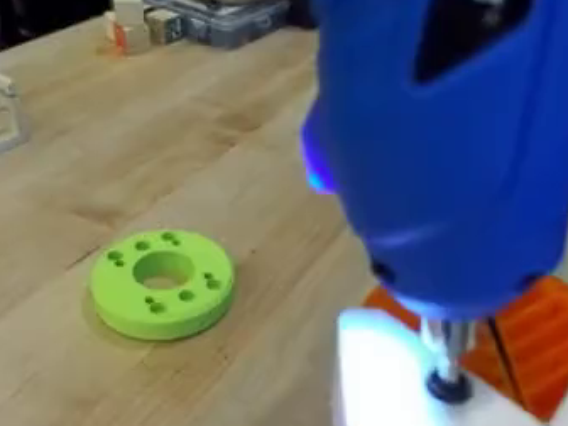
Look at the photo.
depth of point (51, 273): 41 cm.
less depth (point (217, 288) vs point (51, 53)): Point (217, 288).
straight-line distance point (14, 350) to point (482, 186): 34 cm.
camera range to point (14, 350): 36 cm.
